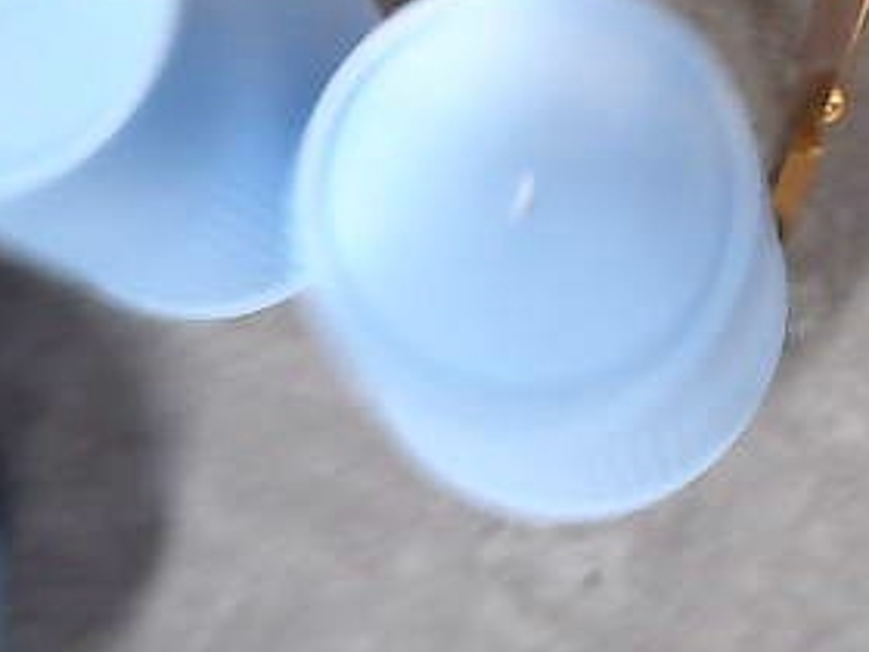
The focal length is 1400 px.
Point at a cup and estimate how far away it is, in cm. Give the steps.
Location: (541, 240)
Endpoints: (310, 298), (764, 195)
Span in the image = √((764 − 310)² + (298 − 195)²) = 466 px
Real span ≈ 5.6 cm
Depth = focal length × real span ÷ span in the image = 1400 × 5.6 ÷ 466 = 16.8 cm
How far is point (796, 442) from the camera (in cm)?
29.5
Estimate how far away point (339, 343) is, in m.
0.169
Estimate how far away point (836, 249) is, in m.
0.294
